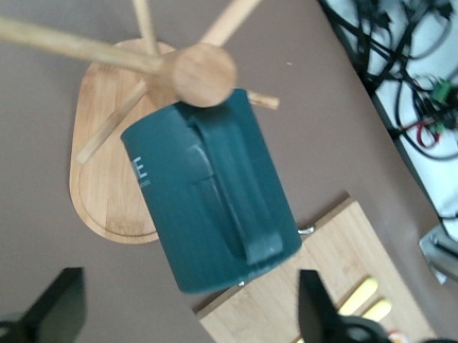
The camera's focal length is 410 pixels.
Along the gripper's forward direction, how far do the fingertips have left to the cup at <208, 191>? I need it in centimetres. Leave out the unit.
3.8
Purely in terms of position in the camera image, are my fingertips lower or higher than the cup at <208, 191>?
lower
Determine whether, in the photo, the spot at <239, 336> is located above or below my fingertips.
below
